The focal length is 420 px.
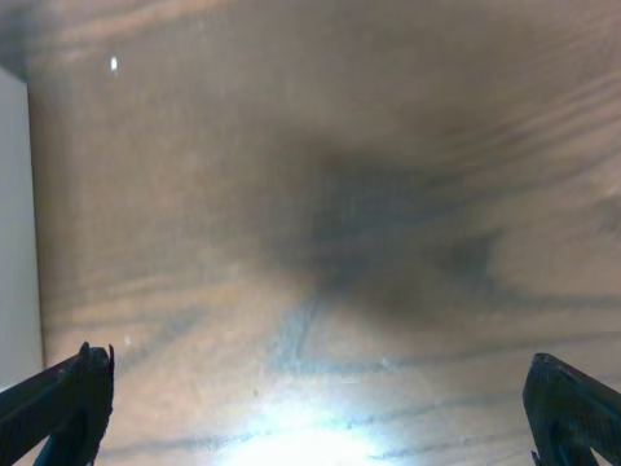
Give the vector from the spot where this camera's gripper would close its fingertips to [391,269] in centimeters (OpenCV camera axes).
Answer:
(3.9, -1.6, 11.5)

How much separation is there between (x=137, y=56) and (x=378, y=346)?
8.85 inches

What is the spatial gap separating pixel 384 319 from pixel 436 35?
157 mm

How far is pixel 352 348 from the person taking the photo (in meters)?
0.20

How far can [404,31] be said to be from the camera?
0.768ft

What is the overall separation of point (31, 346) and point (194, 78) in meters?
0.17

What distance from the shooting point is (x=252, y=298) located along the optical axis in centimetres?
21.9

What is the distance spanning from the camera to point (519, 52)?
220mm

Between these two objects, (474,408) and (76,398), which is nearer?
(76,398)

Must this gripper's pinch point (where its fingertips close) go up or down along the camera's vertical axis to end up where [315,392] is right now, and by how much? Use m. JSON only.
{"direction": "down", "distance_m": 0.043}

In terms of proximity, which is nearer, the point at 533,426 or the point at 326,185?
the point at 533,426

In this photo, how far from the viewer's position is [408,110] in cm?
22.5

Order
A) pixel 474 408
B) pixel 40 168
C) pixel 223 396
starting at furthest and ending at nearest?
pixel 40 168 > pixel 223 396 > pixel 474 408

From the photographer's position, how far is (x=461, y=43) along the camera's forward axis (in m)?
0.23

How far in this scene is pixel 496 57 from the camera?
0.22 meters

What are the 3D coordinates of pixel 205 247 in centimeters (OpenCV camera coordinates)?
(-5.7, 0.8, 22.9)

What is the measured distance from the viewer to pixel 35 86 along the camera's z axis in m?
0.27

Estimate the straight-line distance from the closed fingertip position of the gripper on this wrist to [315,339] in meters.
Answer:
0.12

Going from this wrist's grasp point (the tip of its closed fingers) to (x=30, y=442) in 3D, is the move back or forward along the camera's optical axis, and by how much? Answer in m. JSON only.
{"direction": "back", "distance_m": 0.023}

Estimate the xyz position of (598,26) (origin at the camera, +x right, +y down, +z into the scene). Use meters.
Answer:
(0.152, -0.109, 0.216)

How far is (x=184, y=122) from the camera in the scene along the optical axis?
9.70 inches

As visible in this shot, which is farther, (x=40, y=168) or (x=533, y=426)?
(x=40, y=168)

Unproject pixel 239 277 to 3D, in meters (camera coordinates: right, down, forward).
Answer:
(-0.037, 0.023, 0.222)

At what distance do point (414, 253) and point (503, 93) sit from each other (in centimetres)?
9.7

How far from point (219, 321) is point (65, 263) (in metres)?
0.10

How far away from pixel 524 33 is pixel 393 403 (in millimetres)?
204

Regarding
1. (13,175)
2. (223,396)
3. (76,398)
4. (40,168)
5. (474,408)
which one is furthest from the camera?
(40,168)
